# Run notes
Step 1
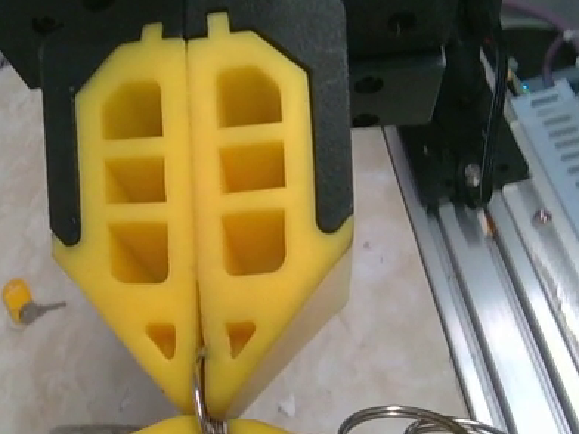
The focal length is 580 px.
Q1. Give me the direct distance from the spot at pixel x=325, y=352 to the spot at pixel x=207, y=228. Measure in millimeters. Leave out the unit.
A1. 295

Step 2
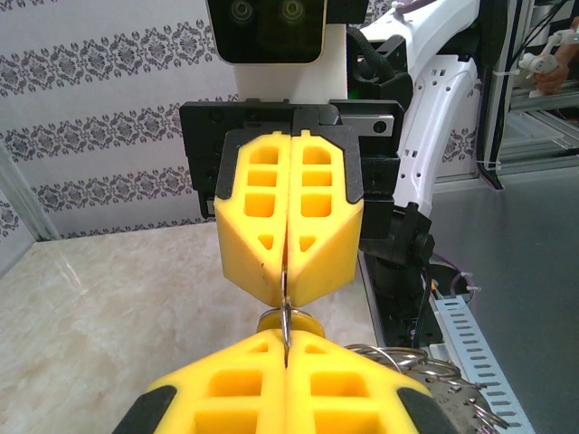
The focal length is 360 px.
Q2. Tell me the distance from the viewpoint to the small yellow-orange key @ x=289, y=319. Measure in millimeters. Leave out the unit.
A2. 94

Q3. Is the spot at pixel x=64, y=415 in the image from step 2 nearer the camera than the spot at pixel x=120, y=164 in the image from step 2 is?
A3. Yep

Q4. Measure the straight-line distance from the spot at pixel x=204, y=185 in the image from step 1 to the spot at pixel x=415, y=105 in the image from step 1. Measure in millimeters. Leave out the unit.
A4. 76

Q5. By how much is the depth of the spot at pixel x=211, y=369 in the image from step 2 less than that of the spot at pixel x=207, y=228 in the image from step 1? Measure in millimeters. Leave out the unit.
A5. 21

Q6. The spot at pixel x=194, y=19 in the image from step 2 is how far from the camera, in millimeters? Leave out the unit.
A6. 614

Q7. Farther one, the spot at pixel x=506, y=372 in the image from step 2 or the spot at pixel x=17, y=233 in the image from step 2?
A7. spot at pixel x=17, y=233 in the image from step 2

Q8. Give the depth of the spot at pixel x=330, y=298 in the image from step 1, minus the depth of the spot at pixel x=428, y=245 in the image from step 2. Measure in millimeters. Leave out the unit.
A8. -326

